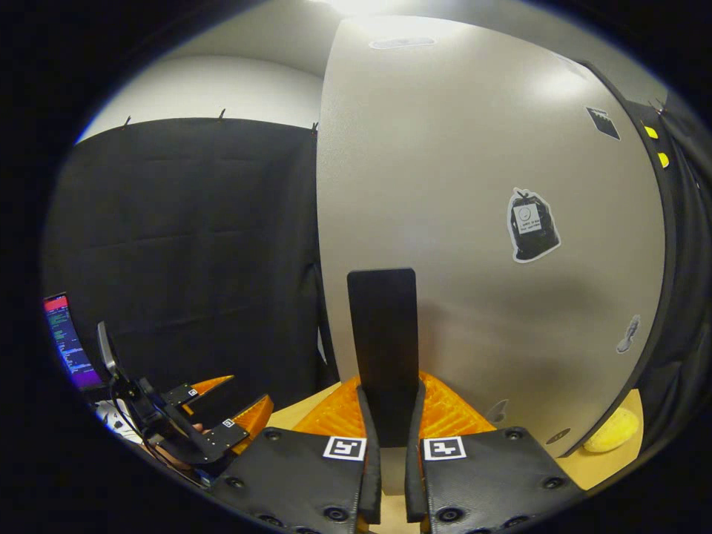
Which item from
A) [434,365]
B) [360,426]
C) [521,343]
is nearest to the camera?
[360,426]

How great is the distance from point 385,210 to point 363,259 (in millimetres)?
42

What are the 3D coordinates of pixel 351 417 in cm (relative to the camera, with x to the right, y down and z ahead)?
(-0.6, 8.3, 9.4)

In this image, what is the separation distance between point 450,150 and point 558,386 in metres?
0.202

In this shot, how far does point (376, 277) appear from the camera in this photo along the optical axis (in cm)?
12.5

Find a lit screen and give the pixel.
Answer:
(70,341)

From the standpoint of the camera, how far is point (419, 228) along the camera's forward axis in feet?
0.478

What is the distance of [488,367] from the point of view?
127 mm

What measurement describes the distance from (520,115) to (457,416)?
202mm

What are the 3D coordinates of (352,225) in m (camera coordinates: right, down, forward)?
(-0.003, -0.034, 0.170)

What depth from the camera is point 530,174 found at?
99 millimetres

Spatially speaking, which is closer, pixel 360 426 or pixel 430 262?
pixel 360 426

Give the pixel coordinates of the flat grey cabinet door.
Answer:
(496, 245)

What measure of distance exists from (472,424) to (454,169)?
0.161 m

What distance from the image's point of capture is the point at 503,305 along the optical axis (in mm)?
119

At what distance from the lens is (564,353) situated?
9.7cm

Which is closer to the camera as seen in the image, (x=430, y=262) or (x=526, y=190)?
(x=526, y=190)

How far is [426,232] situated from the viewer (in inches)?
5.66

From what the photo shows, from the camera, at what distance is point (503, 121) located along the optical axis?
0.100m
